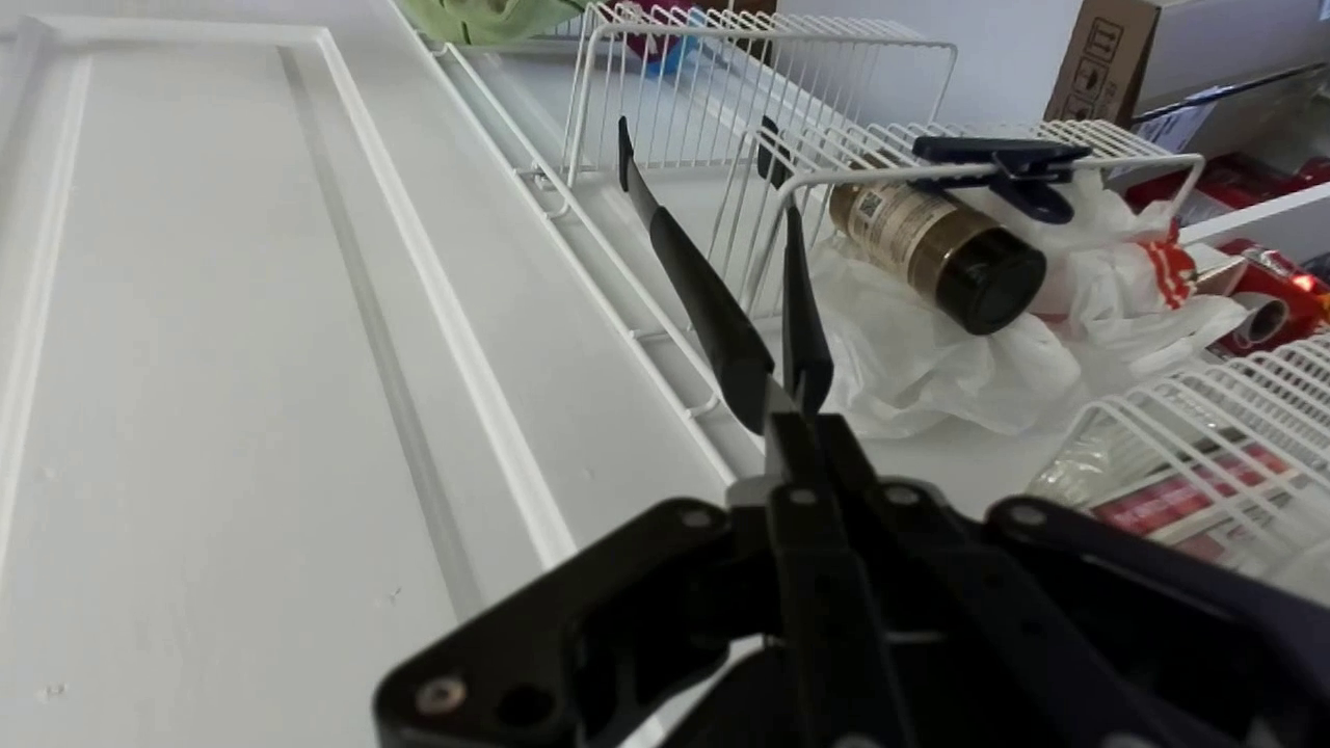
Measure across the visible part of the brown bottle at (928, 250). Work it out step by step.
True size: about 4.2 cm
Endpoints: (907, 283), (961, 202)
Apparent size = sqrt((961 - 907)^2 + (283 - 202)^2) = 97 px
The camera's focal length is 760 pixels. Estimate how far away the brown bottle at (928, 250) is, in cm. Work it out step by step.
Distance from the camera = focal length * true size / apparent size = 760 * 4.2 / 97 = 32.9 cm
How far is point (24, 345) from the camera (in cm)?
33.3
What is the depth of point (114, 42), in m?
0.60
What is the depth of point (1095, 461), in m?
0.22
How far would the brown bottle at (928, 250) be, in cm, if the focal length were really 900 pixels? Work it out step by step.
Distance from the camera = focal length * true size / apparent size = 900 * 4.2 / 97 = 39.0 cm
